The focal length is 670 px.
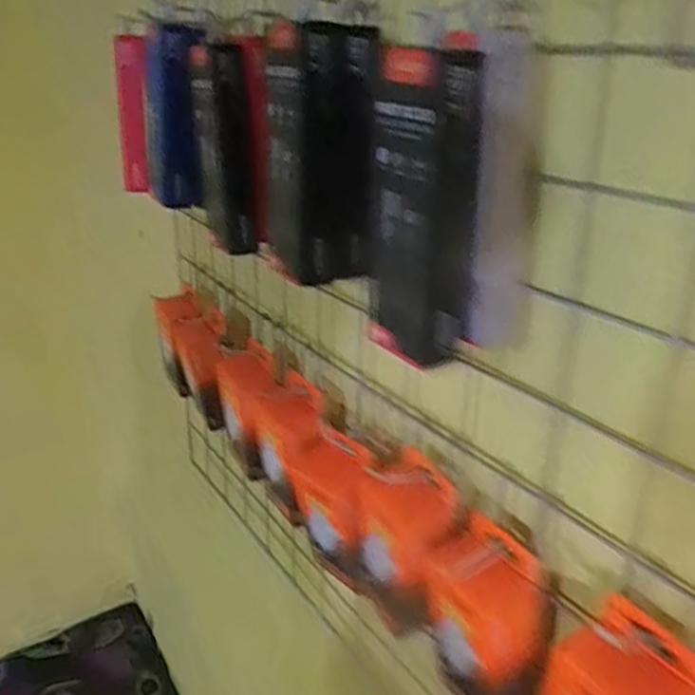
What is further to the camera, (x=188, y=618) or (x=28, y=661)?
(x=188, y=618)

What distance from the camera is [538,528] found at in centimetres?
38.8

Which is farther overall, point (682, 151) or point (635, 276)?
point (635, 276)

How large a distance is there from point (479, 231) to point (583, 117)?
6.9 cm

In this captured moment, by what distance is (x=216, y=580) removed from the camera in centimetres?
169.9

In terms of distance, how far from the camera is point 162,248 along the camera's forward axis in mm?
979

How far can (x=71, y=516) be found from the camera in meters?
1.54

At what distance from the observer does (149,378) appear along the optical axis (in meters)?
1.37

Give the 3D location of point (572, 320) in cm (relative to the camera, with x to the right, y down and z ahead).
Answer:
(11.5, -1.4, 34.3)

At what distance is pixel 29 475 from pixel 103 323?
18.34 inches

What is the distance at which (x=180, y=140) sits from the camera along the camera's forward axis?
67.1cm

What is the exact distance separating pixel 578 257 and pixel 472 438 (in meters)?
0.14

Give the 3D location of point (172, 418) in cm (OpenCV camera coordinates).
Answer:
(-38.3, 15.5, 147.2)

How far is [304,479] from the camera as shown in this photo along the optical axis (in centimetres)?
49.7

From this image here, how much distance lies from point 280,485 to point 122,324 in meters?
0.74

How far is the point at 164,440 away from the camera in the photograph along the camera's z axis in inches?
59.59

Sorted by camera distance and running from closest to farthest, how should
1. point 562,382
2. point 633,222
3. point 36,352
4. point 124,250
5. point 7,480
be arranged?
point 633,222 → point 562,382 → point 124,250 → point 36,352 → point 7,480

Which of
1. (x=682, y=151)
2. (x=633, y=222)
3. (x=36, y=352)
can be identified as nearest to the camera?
(x=682, y=151)

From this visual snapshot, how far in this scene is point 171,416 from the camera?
1.47 metres

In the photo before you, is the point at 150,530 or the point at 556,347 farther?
the point at 150,530

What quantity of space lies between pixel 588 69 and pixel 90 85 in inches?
13.49

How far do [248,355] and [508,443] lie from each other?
29.1 centimetres

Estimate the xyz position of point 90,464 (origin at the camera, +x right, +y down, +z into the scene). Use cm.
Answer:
(-57.1, 26.1, 149.6)
